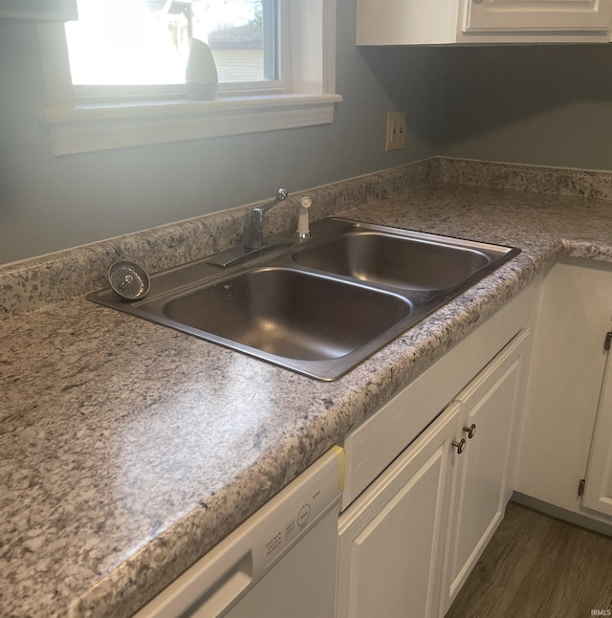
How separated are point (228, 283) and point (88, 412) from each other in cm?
52

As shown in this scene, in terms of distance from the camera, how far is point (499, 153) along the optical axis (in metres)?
2.07

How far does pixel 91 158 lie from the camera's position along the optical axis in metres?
1.09

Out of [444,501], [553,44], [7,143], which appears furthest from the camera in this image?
[553,44]

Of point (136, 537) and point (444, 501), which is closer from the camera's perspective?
point (136, 537)

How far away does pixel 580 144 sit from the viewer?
1908mm

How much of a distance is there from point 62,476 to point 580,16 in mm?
1581

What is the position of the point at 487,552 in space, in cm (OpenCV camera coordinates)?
(51, 68, 169)

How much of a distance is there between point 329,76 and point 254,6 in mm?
250

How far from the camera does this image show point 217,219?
1.33 meters

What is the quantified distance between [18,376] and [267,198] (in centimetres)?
83

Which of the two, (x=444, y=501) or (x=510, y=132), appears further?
(x=510, y=132)

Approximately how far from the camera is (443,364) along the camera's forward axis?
1030 millimetres

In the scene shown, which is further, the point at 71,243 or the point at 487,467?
the point at 487,467

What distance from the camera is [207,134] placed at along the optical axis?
4.22 feet

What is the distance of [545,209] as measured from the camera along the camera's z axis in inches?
69.4

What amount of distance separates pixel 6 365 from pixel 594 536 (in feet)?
5.37

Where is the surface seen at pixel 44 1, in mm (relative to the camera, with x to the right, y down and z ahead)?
(-345, -406, 799)

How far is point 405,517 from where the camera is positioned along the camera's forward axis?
1.03m

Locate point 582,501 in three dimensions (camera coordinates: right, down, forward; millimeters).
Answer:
(766, 533, 1674)

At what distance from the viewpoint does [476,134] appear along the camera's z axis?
210 cm

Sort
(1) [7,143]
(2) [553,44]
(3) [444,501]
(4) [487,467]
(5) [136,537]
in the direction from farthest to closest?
(2) [553,44] > (4) [487,467] > (3) [444,501] > (1) [7,143] > (5) [136,537]
